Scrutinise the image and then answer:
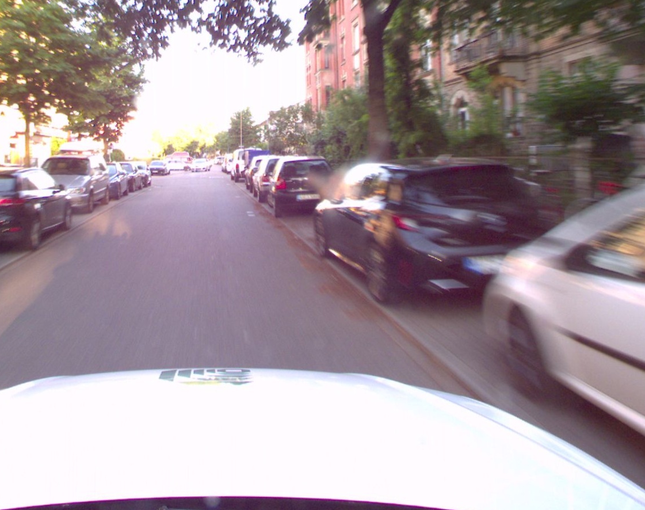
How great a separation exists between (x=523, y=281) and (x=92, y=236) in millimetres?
9049

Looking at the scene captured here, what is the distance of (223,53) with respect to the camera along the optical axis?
12212 millimetres

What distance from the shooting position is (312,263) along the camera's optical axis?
827cm

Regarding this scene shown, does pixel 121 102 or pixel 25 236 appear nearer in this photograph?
pixel 25 236

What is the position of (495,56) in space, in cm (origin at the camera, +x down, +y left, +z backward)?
(-699, -594, -2078)

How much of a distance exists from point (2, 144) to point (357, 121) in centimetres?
3642

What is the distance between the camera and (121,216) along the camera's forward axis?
46.8 ft

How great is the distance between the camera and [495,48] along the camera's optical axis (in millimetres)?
20957

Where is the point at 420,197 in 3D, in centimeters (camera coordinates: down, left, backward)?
(-58, -89, -576)

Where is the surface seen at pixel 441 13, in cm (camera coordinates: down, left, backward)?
(-357, -173, -848)

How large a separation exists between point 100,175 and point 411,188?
12805 millimetres

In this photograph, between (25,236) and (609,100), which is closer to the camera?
(25,236)

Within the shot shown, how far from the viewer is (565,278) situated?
3502 millimetres

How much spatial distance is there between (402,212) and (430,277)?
73cm

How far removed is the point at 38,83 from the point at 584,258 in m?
17.3

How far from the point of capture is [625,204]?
3205 millimetres

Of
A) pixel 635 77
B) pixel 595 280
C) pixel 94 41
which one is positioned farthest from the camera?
pixel 635 77

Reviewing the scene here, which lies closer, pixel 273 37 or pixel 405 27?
pixel 273 37

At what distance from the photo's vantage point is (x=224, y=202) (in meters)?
18.2

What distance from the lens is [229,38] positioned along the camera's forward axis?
1183cm

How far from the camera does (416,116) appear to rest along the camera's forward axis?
48.8 feet

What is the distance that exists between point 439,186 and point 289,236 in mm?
5430

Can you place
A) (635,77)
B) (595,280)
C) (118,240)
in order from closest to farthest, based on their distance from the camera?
(595,280) → (118,240) → (635,77)
